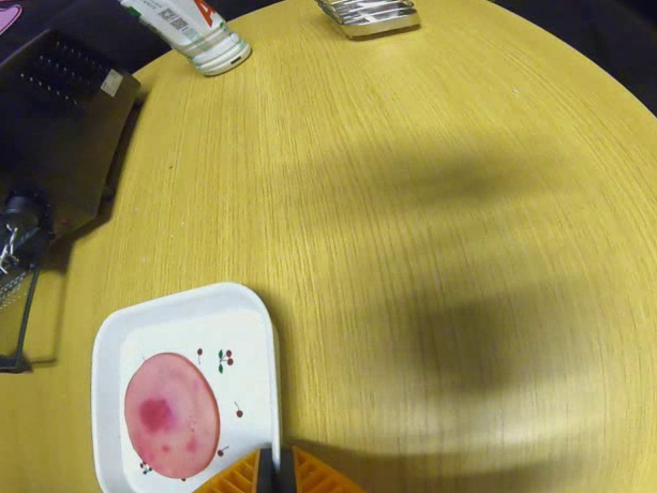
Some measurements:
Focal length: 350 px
Straight-line distance, the toaster oven at [30, 143] to the white plate at [155, 324]?
A) 21.1 cm
B) 10.6 cm
A
Straight-line distance, the point at [496, 160] to the point at [198, 210]?
A) 27.8 cm
B) 9.4 cm
C) 19.4 cm
D) 13.5 cm
C
Straight-line distance, the point at [501, 234] to the point at [488, 426]?
A) 10.0 cm
B) 4.7 cm
A
Straight-line distance, the point at [253, 251] to the point at [185, 267]?
A) 3.2 cm
B) 5.2 cm
C) 13.5 cm
D) 8.4 cm
B
Is the white plate at [155, 324] less than 50 cm out from the lens?
A) No
B) Yes
B
Which of these two is further from the camera: the point at [501, 234], the point at [11, 207]?
A) the point at [11, 207]
B) the point at [501, 234]
A
